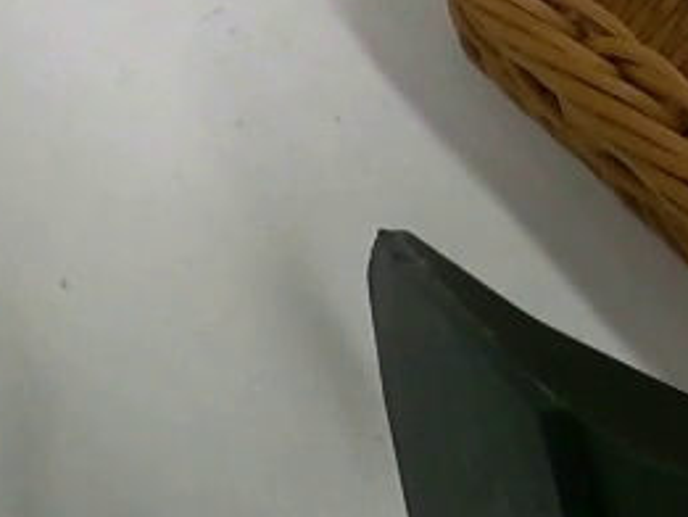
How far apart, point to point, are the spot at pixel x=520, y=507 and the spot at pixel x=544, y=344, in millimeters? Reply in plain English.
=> Roughly 18 mm.
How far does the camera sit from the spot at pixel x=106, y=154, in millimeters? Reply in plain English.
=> Somewhere near 263 mm.
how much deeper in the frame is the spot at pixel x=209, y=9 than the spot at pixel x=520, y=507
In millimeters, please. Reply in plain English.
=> About 171 mm.
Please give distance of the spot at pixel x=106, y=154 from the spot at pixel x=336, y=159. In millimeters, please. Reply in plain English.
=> The distance is about 61 mm.
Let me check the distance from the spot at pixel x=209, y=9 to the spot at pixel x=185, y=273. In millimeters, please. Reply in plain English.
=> Straight line: 70 mm.
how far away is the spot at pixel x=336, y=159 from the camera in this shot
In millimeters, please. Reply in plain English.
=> The depth is 248 mm.
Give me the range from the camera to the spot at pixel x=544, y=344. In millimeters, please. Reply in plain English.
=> Approximately 106 mm.
